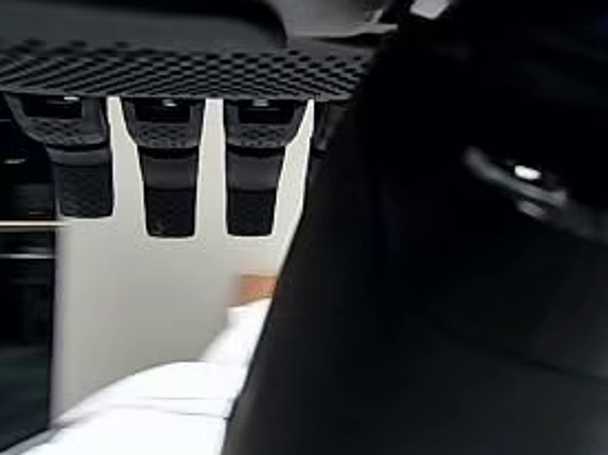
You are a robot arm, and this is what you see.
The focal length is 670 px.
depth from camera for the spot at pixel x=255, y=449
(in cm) 8.7 centimetres from the camera.
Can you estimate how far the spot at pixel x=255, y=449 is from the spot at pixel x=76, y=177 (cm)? Straight line: 10.5 centimetres.
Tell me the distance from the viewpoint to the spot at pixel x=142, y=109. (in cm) 14.2 centimetres.
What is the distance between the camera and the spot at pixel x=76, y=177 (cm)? Looks like 16.8 centimetres.
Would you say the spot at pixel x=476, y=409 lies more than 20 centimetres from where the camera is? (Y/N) N.
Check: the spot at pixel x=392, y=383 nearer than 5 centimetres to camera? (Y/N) N.
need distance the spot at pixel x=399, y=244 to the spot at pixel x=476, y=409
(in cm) Estimated: 2.0 centimetres.
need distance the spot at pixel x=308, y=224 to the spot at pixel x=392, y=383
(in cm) Roughly 2.1 centimetres.
